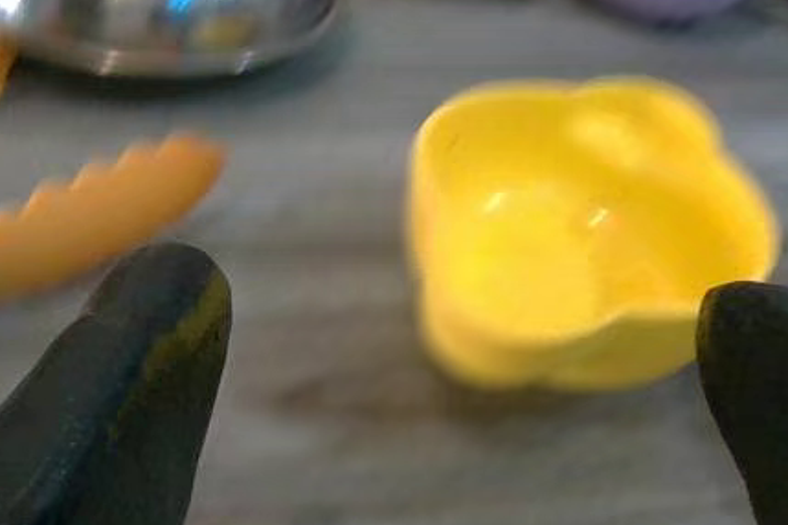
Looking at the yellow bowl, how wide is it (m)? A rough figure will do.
0.11 m.
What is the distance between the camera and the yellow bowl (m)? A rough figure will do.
0.27 m.
